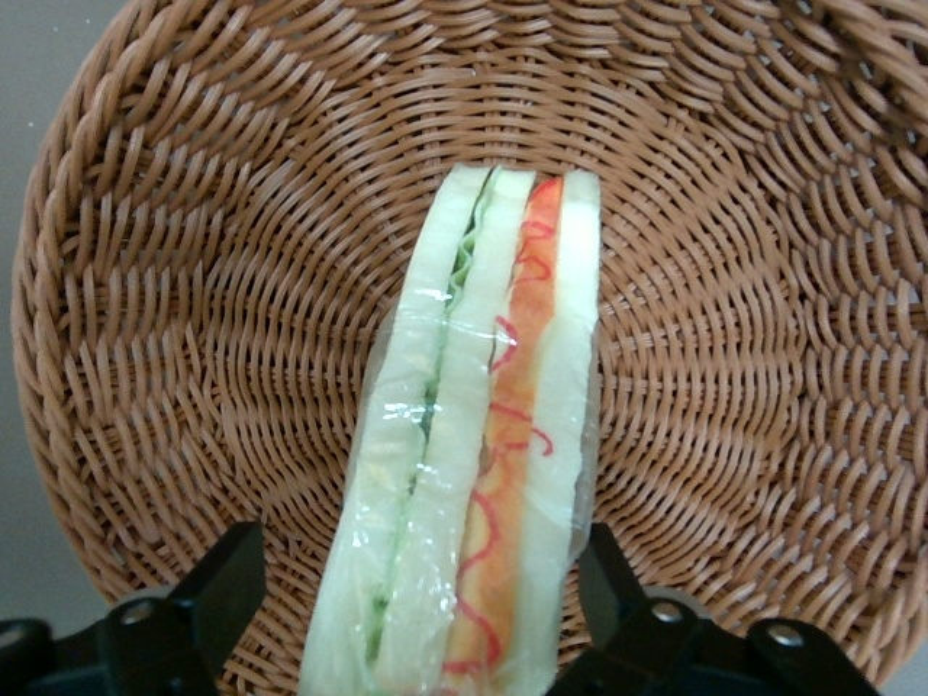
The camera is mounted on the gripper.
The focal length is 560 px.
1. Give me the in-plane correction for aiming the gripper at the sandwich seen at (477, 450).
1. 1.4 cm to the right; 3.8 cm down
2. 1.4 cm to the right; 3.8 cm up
2
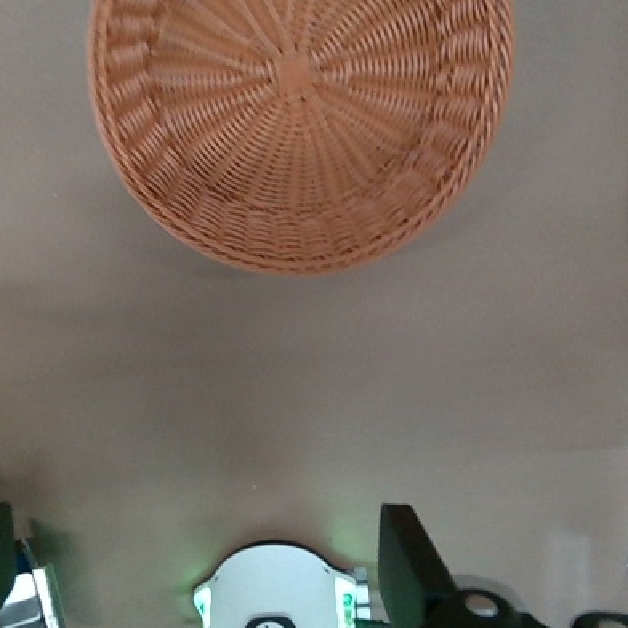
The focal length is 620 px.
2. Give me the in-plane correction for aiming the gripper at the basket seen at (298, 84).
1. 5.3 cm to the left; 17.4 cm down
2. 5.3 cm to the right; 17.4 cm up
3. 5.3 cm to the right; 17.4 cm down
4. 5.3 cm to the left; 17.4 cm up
2
